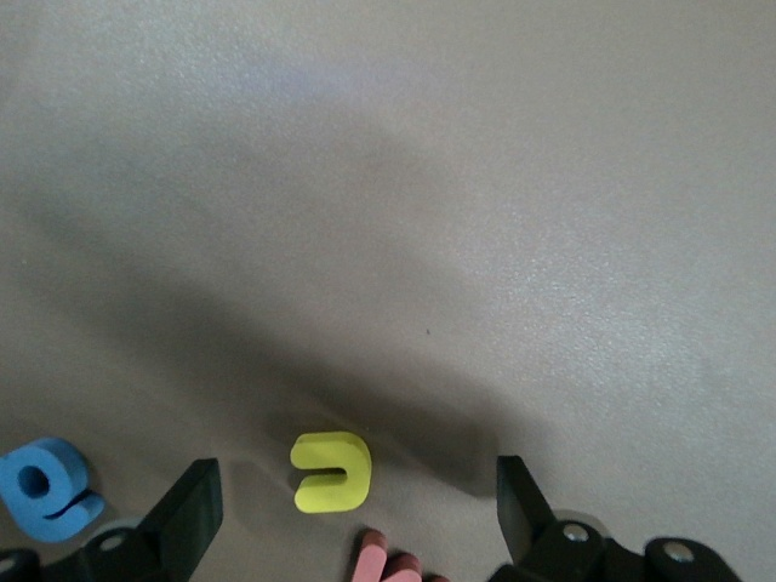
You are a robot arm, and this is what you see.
how much distance between gripper fingers and the yellow letter at column 355, row 468
Give it in centimetres.
1.9
